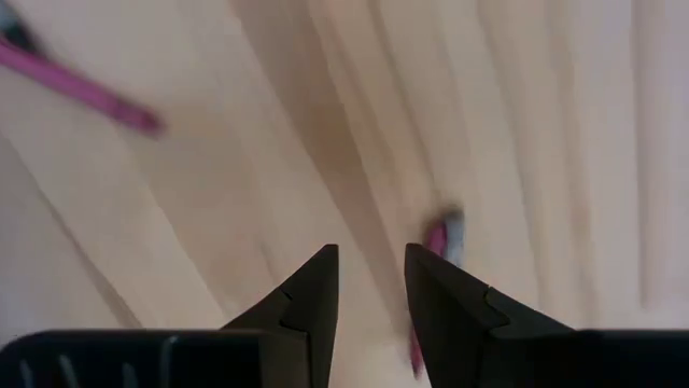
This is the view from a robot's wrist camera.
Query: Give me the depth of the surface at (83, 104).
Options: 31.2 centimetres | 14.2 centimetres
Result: 14.2 centimetres
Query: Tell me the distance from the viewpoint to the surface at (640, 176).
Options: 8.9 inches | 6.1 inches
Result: 6.1 inches
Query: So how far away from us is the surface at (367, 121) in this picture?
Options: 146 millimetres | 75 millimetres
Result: 146 millimetres
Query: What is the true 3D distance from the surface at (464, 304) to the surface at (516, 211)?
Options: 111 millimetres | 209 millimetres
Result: 111 millimetres
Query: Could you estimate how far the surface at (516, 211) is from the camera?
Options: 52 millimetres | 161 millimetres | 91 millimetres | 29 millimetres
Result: 161 millimetres
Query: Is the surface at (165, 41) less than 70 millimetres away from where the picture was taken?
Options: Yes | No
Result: No
